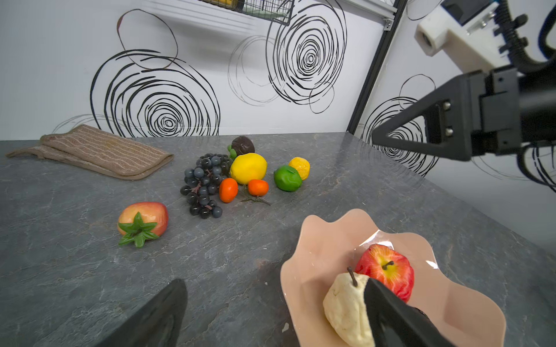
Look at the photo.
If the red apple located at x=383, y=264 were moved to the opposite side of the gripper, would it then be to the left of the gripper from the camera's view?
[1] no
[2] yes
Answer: 2
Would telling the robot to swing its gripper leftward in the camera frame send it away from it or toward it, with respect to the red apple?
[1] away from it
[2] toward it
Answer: 1
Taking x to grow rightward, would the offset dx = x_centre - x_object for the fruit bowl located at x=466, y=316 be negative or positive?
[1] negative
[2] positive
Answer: 1
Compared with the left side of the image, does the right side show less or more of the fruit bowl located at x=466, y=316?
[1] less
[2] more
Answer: 2
